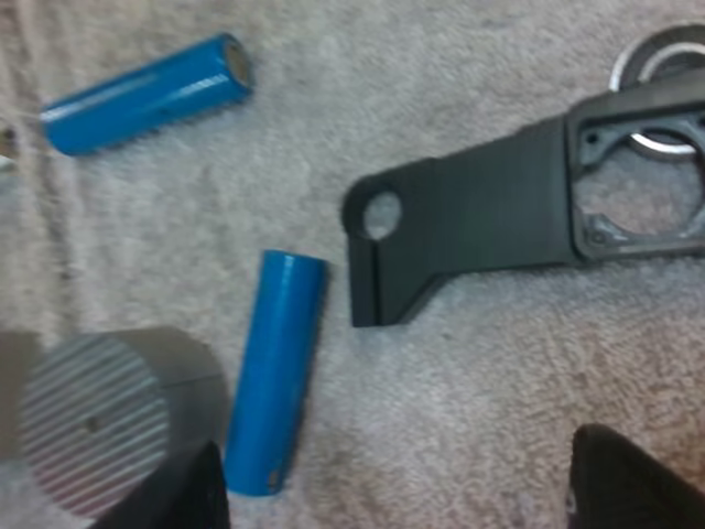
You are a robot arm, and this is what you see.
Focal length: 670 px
- I want to know how far the black bracket at pixel (518, 215) is from the ribbed round disc at pixel (94, 413).
- approx. 4.8 in
- how far is it the spot at (402, 441) to the spot at (562, 288)
- approx. 2.3 in
- ok so the black bracket at pixel (518, 215) and the spot at (271, 93), which one is further away from the camera in this shot
- the spot at (271, 93)
- What distance is there between the spot at (322, 278) and the spot at (4, 322)?
- approx. 4.7 in
- Would the spot at (4, 322) be more than 20 in from the camera in this shot?
- no
